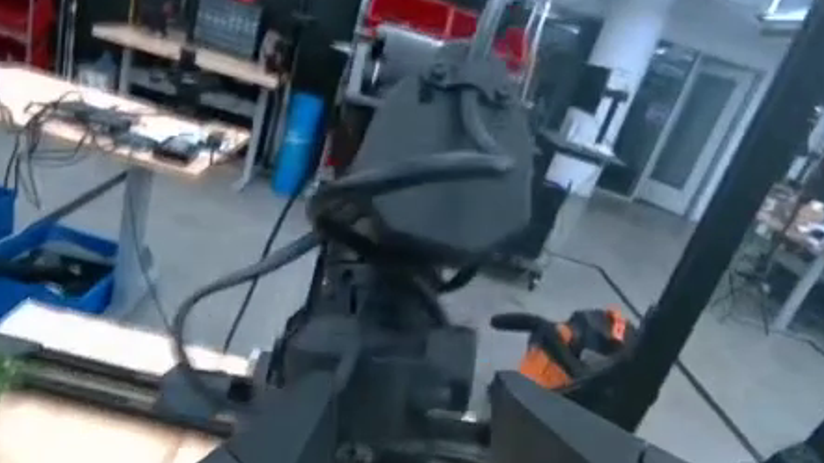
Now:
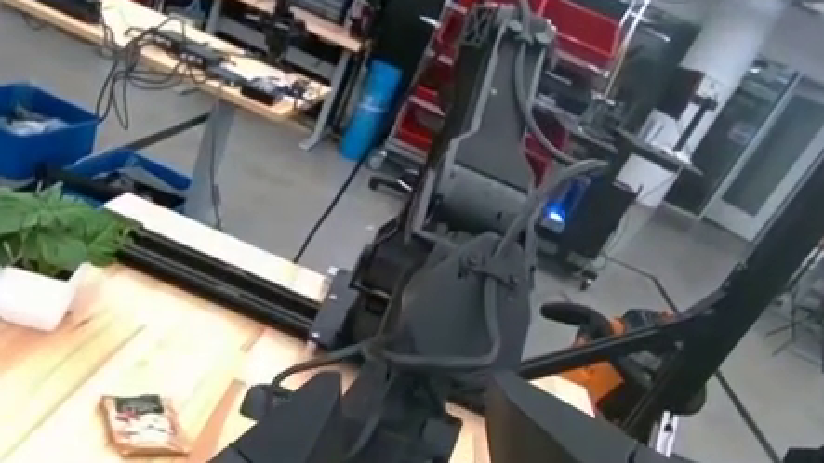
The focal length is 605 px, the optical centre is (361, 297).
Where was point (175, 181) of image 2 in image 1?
[102, 248]
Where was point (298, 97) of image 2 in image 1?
[214, 151]
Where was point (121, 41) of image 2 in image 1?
[21, 120]
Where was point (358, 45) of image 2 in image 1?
[275, 80]
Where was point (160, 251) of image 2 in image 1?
[65, 368]
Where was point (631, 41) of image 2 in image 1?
[540, 41]
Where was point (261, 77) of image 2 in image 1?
[173, 135]
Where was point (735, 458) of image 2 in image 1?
[705, 436]
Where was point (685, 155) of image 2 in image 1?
[606, 147]
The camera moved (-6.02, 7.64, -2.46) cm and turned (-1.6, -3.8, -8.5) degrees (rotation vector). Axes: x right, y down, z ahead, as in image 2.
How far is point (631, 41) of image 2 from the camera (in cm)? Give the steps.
In image 1: (540, 41)
Lens distortion: small
Corrected for the turn = (540, 41) rotated by (1.6, 3.8, 8.5) degrees = (626, 48)
Disparity in y = 48 - 41 = 7 px, too small to triangulate
Estimated depth ≈ 415.6 cm
